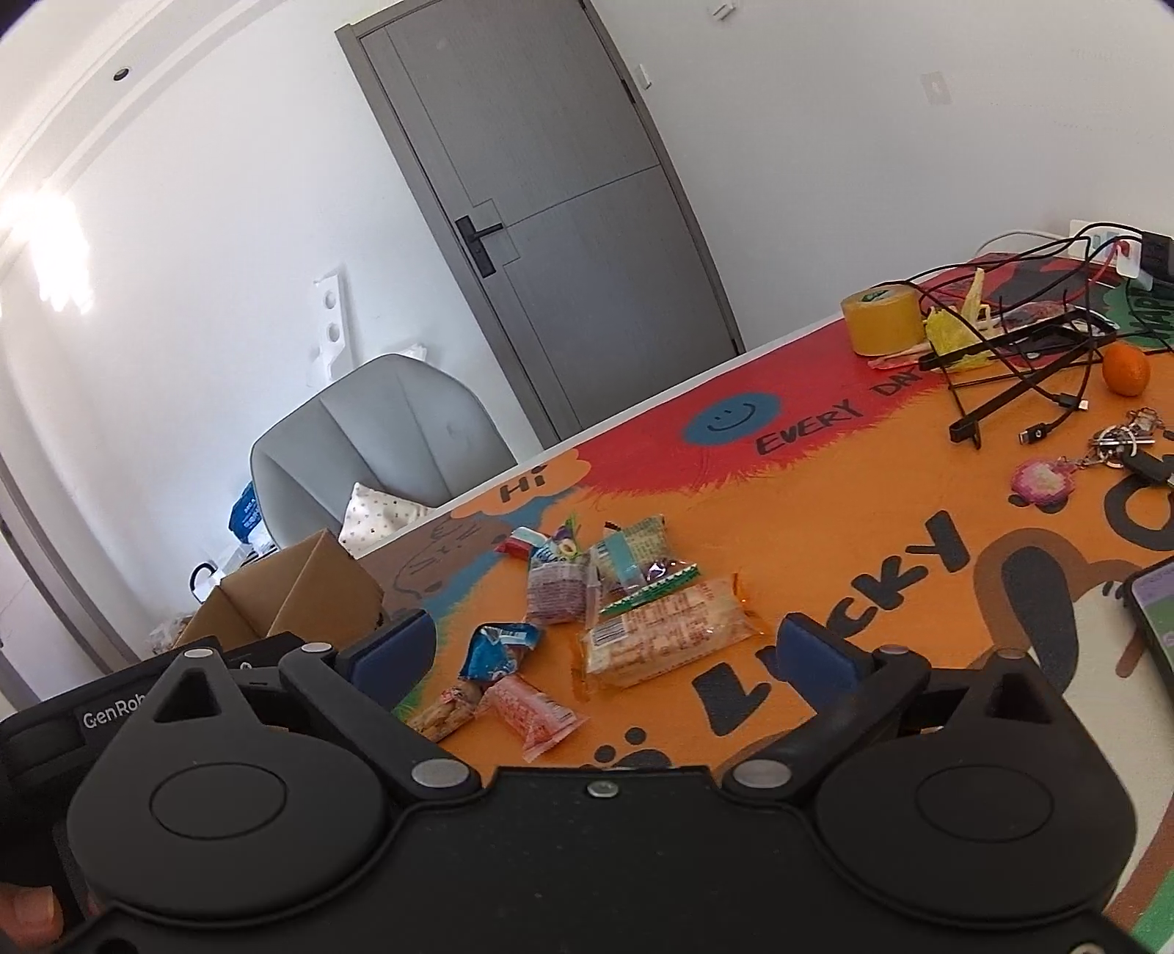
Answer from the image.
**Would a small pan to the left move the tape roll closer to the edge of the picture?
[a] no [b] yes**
b

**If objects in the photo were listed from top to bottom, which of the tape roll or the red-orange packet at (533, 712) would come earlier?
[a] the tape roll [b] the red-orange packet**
a

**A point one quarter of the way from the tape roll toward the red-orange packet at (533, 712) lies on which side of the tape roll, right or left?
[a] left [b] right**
a

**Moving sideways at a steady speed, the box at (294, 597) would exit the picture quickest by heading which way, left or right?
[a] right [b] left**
b

